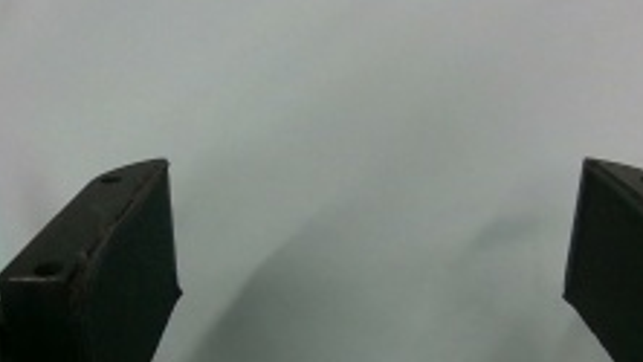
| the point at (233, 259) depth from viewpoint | 4.7 inches |
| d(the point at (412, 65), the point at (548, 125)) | 1.3 inches |
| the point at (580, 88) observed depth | 5.4 inches |
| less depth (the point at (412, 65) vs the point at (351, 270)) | the point at (351, 270) |
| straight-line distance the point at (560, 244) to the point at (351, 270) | 1.6 inches |
